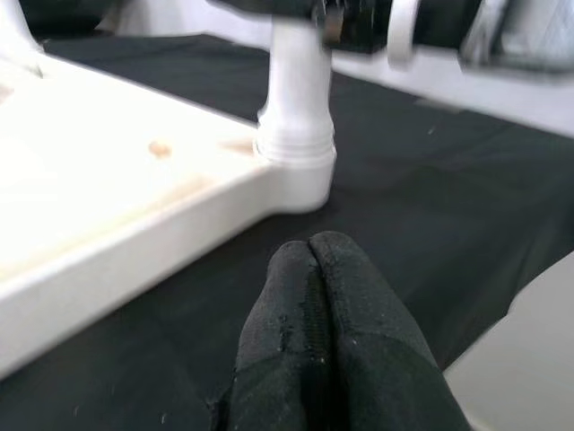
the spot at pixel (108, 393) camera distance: 169mm
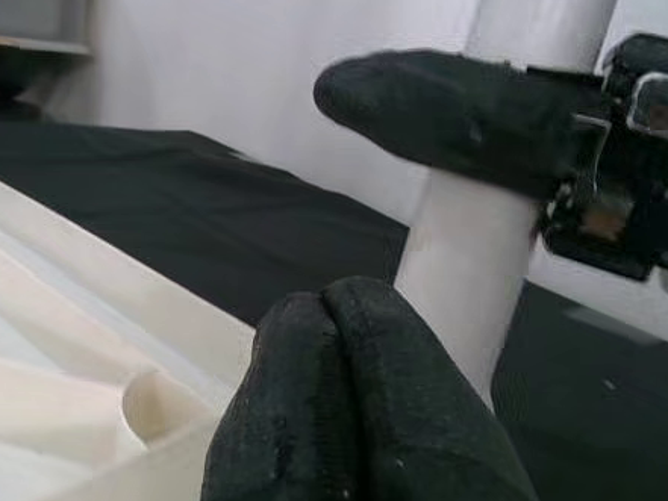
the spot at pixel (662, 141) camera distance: 159mm
